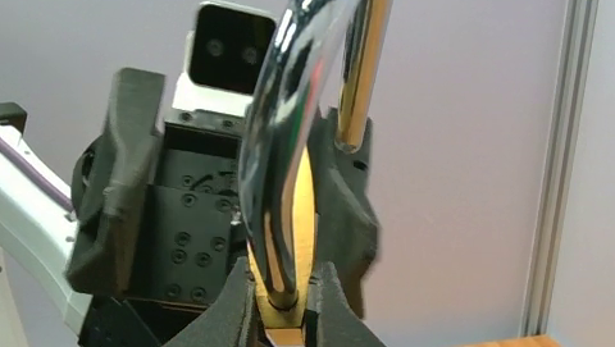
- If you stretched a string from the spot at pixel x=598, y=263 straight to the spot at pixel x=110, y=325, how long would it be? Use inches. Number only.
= 30.1
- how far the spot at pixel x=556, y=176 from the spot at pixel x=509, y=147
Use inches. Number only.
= 3.8
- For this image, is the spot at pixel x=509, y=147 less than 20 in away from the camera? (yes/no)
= no
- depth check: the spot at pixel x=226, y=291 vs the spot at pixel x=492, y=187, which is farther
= spot at pixel x=492, y=187
